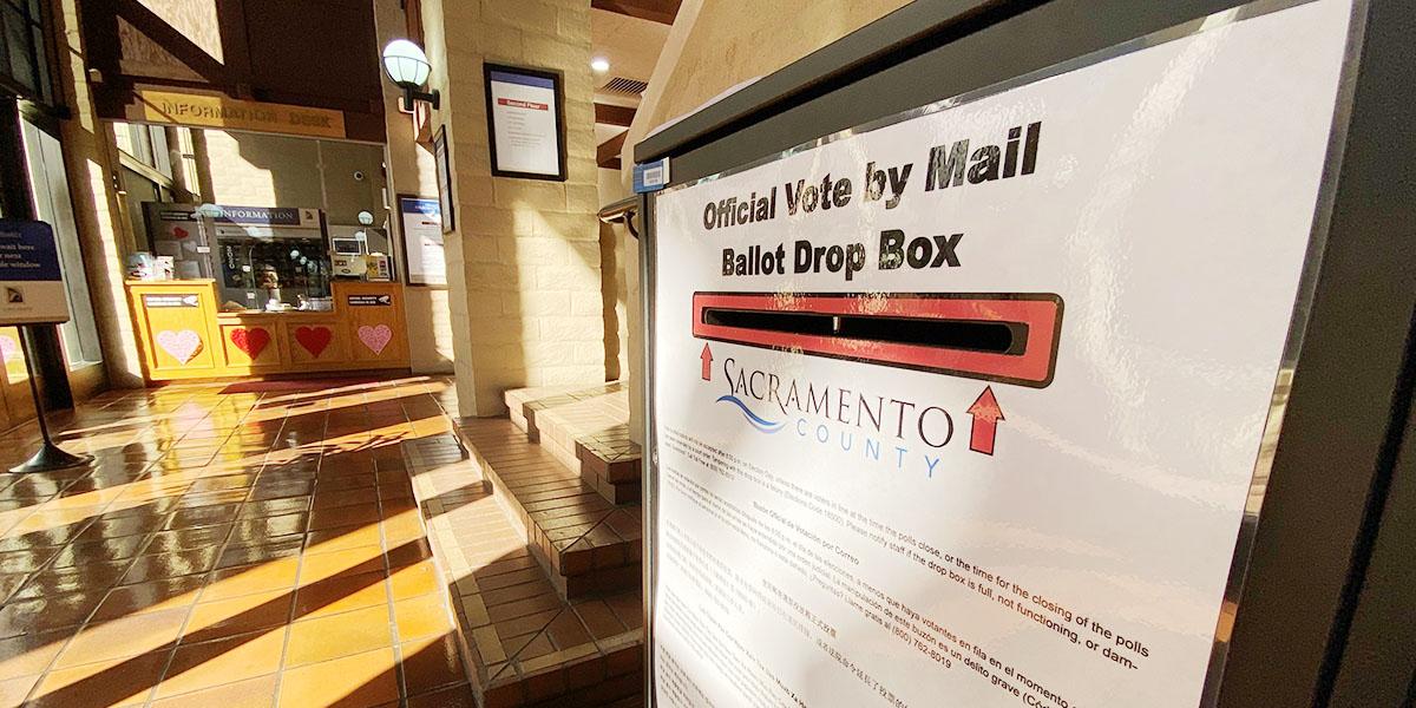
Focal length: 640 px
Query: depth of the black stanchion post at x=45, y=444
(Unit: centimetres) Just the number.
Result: 357.4
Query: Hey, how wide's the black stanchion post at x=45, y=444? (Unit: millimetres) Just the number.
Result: 300
